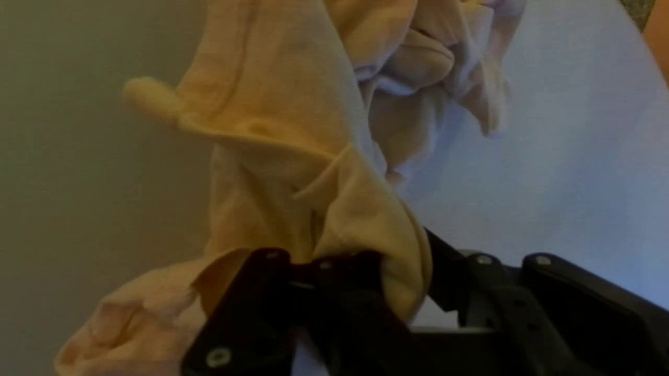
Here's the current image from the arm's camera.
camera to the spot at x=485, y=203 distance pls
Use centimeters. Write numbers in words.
twenty-nine centimetres

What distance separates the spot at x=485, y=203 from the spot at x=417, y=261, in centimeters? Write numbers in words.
eighteen centimetres

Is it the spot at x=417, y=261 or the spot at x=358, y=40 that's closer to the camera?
the spot at x=417, y=261

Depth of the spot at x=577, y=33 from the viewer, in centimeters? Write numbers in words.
twenty-nine centimetres

